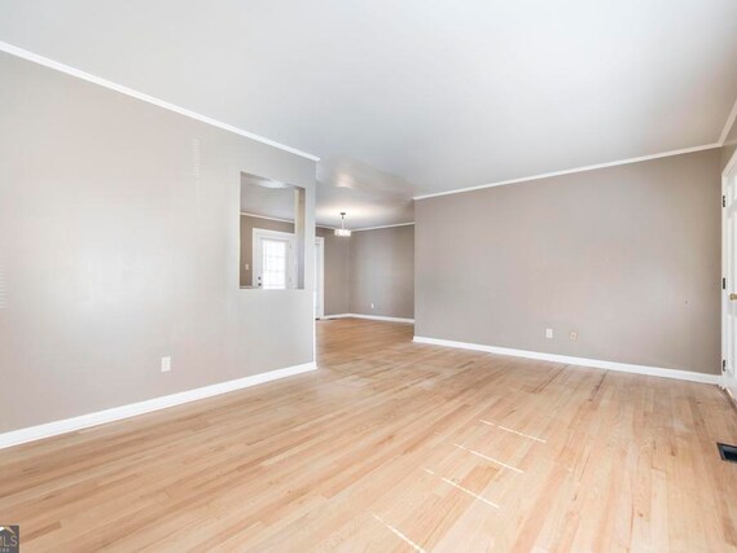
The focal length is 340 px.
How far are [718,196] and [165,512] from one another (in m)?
5.46

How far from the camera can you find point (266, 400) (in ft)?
9.75

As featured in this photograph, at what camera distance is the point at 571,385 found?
3.62 meters

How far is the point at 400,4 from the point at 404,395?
2.87 meters

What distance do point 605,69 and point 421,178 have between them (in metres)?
2.59

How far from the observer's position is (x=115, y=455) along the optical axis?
1.99 meters

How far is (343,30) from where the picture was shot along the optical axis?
6.52 feet

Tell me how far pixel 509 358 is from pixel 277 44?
4.51 meters

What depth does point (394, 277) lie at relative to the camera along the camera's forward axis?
8.88 metres

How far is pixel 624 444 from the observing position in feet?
7.61

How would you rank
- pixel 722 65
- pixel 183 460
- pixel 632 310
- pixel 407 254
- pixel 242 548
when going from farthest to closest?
pixel 407 254, pixel 632 310, pixel 722 65, pixel 183 460, pixel 242 548

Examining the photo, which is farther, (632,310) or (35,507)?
(632,310)

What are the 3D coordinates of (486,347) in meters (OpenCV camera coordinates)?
(1.76, 1.07, 5.25)

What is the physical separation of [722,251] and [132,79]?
5631 millimetres

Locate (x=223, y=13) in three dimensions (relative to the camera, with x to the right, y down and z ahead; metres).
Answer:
(-0.80, -1.45, 1.84)

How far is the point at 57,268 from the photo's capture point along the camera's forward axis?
225 cm

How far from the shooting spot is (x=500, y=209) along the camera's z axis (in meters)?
5.18

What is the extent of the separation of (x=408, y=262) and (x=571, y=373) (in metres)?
4.96

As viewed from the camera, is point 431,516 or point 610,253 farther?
point 610,253

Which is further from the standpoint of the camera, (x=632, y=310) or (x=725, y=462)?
(x=632, y=310)

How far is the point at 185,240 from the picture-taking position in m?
2.91

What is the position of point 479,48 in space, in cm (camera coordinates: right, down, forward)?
(69, -142, 217)

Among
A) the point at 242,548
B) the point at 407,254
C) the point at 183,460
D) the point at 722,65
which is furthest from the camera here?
the point at 407,254
